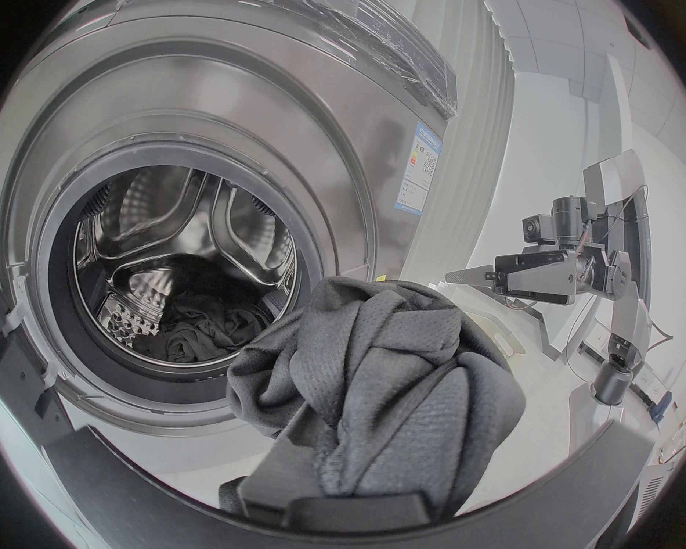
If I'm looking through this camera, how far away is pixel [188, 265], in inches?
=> 13.9
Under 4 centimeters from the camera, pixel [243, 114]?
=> No
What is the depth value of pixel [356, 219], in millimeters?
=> 200
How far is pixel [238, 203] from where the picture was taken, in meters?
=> 0.366
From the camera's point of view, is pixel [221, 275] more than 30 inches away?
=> No
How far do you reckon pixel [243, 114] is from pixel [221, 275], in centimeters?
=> 39.6
